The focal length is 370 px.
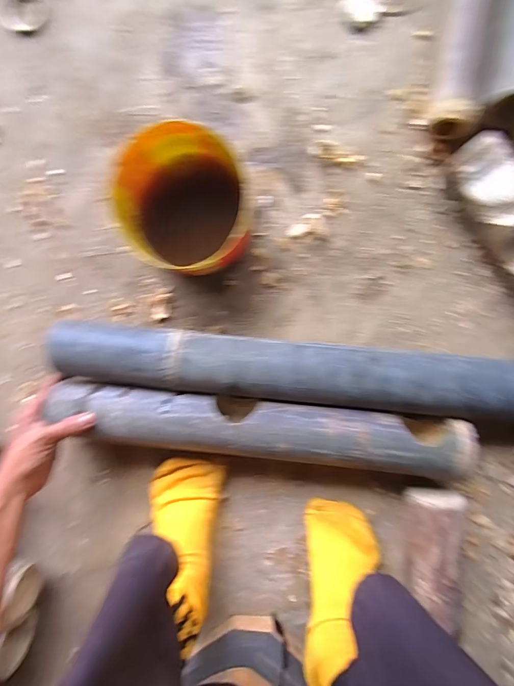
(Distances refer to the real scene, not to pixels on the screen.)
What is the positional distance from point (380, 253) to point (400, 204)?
6.6 cm

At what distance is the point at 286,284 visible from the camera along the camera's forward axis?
486 mm

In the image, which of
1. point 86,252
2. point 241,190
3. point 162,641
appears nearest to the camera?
point 162,641

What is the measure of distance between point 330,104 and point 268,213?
0.154 m

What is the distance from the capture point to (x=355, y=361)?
16.65 inches

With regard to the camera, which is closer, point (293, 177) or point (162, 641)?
point (162, 641)

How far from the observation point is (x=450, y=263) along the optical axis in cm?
47.1

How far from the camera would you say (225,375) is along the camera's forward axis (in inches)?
16.70

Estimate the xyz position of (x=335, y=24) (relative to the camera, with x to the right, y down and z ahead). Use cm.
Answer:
(9.7, -39.4, 45.8)

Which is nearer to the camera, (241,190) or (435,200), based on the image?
(241,190)

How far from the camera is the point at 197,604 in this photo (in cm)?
38.4

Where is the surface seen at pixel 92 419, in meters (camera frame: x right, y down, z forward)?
(-0.195, 0.090, 0.437)

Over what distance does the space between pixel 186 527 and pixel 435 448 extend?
1.041ft

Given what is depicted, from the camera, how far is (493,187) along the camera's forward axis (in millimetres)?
405

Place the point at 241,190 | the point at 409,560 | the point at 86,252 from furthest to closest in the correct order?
1. the point at 86,252
2. the point at 409,560
3. the point at 241,190

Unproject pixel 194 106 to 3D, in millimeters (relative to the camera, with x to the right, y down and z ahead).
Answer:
(-81, -306, 479)

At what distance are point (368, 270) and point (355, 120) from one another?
0.190 meters

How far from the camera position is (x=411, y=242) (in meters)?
0.475

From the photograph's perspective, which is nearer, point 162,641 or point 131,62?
point 162,641

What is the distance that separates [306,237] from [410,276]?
143mm

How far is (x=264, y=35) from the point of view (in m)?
0.466

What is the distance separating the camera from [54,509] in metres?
0.508

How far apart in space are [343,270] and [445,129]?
0.653ft
